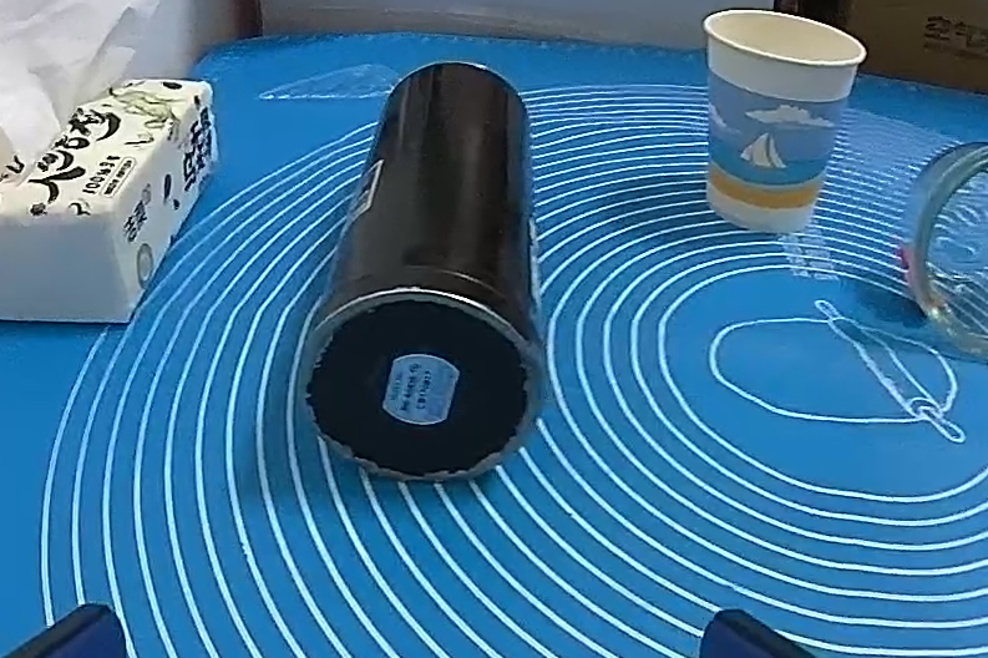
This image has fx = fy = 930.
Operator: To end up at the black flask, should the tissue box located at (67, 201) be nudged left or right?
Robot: right
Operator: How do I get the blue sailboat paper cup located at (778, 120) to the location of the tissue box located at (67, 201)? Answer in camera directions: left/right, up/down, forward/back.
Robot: left by 276 millimeters, then down by 43 millimeters, then back by 38 millimeters
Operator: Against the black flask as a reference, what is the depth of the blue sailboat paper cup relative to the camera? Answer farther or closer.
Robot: farther
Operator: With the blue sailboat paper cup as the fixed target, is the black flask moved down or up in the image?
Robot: up
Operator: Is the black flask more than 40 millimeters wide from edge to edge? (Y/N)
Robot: Y
